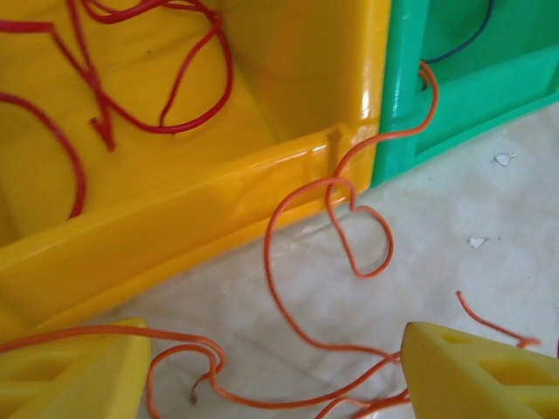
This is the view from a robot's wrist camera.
Please estimate how far the spot at pixel column 393, row 328 lies from the yellow bin at column 218, row 192.
1. 6 in
2. 4 in
2
Please estimate how far the spot at pixel column 114, row 387 lies from the green bin at column 454, row 78.
1. 5 in
2. 3 in
3. 2 in
4. 1 in
1
Please estimate how far the spot at pixel column 277, row 273 lies from the spot at pixel column 97, row 387.
1. 11 in
2. 3 in
3. 6 in
2
Please estimate how far the spot at pixel column 348, row 92 lies from the spot at pixel column 42, row 357.
1. 4 in
2. 7 in
1
